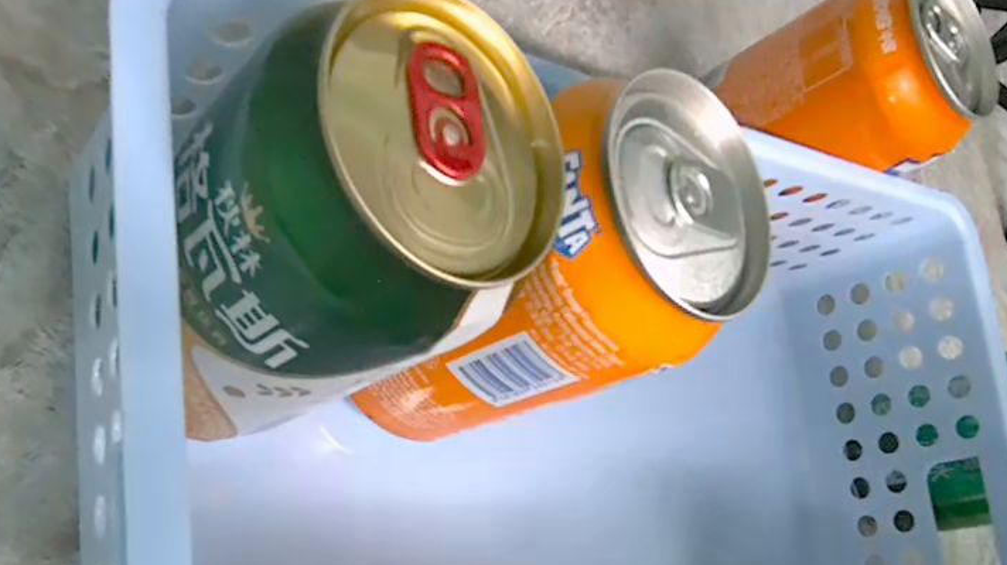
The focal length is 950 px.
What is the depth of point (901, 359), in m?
0.390
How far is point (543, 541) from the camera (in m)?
0.316
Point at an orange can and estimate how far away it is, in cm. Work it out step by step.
Pixel: (874, 76)
Edge pixels: (819, 5), (916, 161)
Size in the image = √((916 − 819)² + (161 − 5)²) = 184 px
Actual size ≈ 6.1 cm
Distance = focal length × actual size ÷ size in the image = 950 × 6.1 ÷ 184 = 31.5 cm
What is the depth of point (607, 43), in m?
0.403
